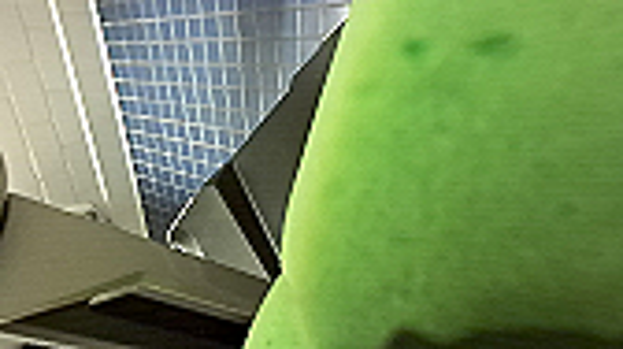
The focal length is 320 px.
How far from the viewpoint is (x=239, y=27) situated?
0.700 metres

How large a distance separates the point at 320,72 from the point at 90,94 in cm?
93.2

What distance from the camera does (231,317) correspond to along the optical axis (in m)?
0.255

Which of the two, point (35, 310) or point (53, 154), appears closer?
point (35, 310)

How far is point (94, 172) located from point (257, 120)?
2.089ft

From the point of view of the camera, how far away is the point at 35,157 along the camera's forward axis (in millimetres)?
896

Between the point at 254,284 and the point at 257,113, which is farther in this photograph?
the point at 257,113

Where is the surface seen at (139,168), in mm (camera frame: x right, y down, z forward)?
(-559, -29, 1104)

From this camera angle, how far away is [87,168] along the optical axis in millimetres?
1017

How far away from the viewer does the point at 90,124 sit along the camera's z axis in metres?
0.997

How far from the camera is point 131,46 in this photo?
909mm

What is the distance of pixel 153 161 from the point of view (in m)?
1.042

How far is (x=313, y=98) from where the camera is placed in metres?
0.358

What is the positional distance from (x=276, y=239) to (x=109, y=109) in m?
0.846

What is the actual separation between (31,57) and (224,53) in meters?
0.545

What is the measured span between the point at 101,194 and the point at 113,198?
4.0 cm

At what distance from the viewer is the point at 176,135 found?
0.938 metres

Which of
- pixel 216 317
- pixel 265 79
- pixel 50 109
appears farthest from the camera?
pixel 50 109

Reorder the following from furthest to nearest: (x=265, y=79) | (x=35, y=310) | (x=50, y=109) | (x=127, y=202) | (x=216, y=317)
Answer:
(x=127, y=202), (x=50, y=109), (x=265, y=79), (x=216, y=317), (x=35, y=310)

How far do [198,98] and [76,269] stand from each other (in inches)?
27.49

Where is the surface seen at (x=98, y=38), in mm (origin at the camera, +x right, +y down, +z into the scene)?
(-611, -415, 963)

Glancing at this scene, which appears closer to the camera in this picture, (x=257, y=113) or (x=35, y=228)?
(x=35, y=228)

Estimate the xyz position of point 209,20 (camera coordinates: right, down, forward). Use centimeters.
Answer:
(-21.2, -35.8, 73.5)
